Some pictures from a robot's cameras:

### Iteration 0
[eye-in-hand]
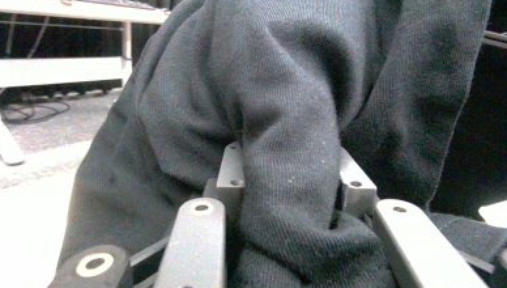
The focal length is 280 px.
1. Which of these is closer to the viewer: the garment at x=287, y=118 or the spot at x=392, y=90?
the garment at x=287, y=118

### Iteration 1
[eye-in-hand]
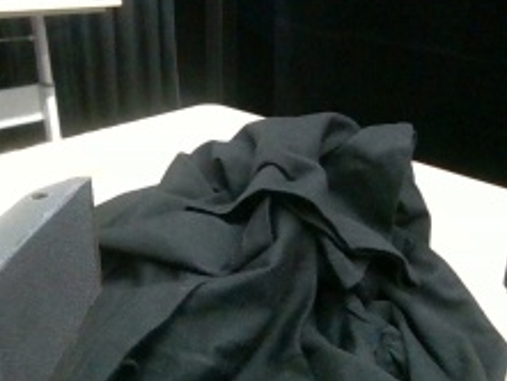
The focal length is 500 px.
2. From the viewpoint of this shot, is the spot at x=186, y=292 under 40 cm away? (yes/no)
yes
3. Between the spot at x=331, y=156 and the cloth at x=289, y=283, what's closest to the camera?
the cloth at x=289, y=283
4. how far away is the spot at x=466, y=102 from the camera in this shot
125.2 cm
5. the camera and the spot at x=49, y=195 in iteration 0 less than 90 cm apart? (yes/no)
no
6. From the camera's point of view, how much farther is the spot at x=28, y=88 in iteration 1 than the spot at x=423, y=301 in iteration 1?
174.5 cm
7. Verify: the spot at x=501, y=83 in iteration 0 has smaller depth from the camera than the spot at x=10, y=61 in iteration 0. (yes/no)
yes
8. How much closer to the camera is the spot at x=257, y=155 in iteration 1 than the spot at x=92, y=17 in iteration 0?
115.1 cm
